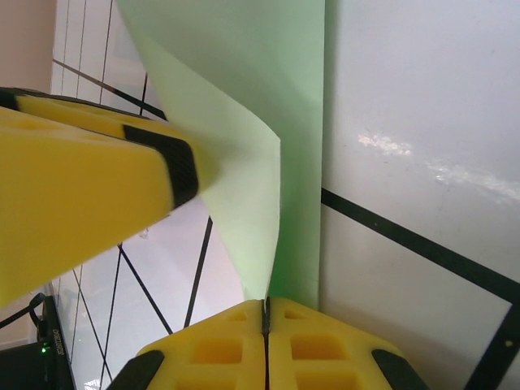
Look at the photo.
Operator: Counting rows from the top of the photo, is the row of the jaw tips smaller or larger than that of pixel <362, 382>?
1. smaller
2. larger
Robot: 1
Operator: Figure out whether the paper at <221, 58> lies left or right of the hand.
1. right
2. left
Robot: 2
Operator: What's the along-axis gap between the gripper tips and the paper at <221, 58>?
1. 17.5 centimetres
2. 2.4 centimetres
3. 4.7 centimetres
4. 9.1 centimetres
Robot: 3
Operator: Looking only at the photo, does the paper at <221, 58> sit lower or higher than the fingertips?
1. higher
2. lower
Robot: 1
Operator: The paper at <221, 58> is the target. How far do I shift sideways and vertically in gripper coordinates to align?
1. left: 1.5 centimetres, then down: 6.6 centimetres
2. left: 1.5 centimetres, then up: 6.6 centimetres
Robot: 2
